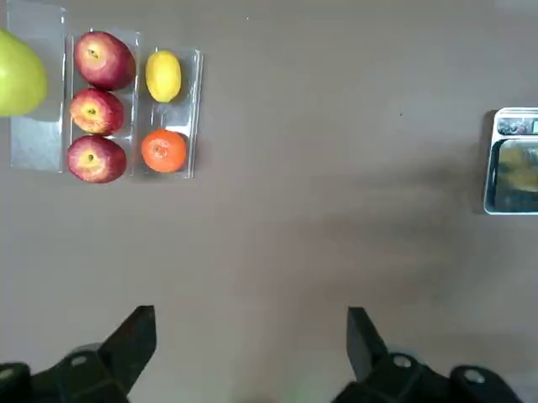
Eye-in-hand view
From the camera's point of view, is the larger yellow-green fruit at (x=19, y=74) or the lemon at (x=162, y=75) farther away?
The more distant is the lemon.

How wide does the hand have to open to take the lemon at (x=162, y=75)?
That'd be about 5.9 cm.

